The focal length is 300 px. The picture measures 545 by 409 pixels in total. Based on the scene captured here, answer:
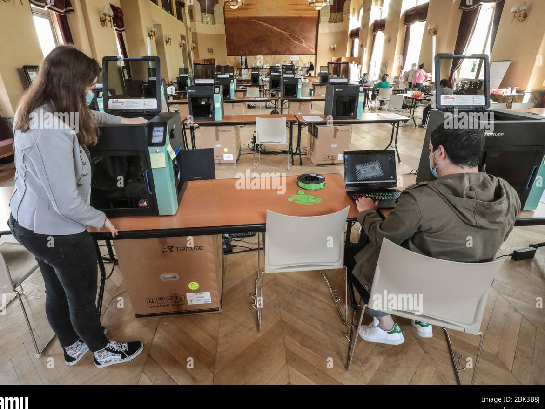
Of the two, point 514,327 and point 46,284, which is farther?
point 514,327

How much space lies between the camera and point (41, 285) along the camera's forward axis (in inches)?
83.5

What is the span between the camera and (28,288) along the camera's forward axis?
6.89ft

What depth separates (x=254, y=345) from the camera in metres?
1.69

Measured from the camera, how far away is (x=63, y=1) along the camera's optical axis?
19.7 ft

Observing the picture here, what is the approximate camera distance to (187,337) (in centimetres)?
173

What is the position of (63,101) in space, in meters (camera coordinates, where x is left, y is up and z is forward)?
(0.74, 0.36, 1.01)

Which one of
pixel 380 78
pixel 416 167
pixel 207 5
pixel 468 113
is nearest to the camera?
pixel 468 113

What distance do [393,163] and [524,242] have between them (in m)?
1.73

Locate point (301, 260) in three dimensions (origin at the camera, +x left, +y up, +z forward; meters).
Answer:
(-0.16, -0.31, 1.63)

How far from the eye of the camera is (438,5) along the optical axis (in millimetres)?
9617

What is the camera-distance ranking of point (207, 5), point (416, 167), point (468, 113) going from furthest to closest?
point (207, 5)
point (416, 167)
point (468, 113)

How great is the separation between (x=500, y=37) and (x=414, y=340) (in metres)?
8.84

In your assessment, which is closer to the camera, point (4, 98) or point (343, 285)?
point (343, 285)

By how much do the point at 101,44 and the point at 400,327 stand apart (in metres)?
8.88

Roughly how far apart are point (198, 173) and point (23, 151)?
4.11 ft

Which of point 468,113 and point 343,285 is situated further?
point 343,285

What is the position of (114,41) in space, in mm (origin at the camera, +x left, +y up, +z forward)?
(4407, 4518, 8019)

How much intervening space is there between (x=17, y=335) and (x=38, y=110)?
1524mm

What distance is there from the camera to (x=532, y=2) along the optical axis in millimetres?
6549

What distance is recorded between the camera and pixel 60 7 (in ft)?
19.5

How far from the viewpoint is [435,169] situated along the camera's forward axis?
1.30 meters

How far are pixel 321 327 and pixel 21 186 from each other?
1.66 m
